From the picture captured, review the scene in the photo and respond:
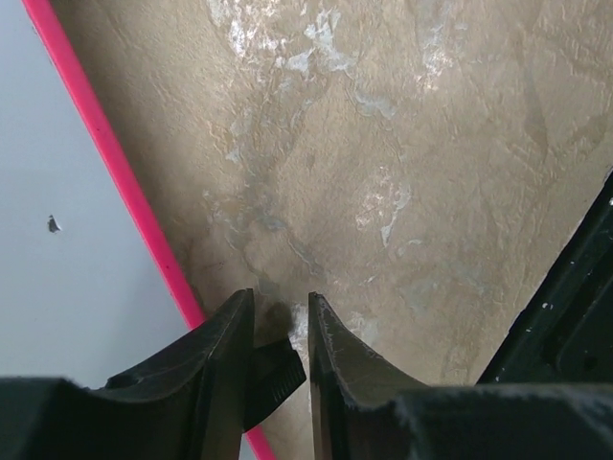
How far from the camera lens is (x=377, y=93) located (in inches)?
5.65

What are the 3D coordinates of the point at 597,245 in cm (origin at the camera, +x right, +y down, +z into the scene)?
(11.5, 0.6, 16.2)

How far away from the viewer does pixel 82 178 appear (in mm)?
145

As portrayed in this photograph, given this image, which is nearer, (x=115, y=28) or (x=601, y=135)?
(x=115, y=28)

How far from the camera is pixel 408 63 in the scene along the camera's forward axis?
0.465ft

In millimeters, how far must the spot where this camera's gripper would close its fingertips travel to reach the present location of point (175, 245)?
44

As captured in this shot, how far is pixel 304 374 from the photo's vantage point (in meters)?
0.159

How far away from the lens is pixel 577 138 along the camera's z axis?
154mm

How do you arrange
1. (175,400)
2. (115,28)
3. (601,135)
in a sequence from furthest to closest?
1. (601,135)
2. (115,28)
3. (175,400)

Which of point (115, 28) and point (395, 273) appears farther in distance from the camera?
point (395, 273)

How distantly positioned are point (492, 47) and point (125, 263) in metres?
0.153

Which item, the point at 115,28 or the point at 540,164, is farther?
the point at 540,164

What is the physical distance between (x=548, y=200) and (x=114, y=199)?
164mm

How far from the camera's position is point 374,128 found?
0.147 meters

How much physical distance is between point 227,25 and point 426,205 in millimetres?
94

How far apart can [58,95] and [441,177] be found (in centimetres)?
13.7

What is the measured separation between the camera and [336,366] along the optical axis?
0.277 feet

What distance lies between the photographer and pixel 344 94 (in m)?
0.143

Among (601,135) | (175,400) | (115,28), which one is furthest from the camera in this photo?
(601,135)

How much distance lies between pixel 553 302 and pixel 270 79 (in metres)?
0.142

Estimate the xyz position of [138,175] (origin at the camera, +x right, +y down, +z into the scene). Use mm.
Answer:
(-59, -19, 144)

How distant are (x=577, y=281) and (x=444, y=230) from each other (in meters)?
0.060

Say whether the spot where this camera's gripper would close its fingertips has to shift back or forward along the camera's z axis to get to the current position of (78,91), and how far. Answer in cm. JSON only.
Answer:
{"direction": "back", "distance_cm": 2.4}

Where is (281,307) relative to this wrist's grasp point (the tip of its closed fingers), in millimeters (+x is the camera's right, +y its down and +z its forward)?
(0, 5, 14)

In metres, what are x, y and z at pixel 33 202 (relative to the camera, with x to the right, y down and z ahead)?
(-0.099, -0.010, 0.146)

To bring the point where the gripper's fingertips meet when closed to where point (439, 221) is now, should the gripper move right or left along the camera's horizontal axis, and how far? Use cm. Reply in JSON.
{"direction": "right", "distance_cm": 6.1}

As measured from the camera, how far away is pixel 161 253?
14.1cm
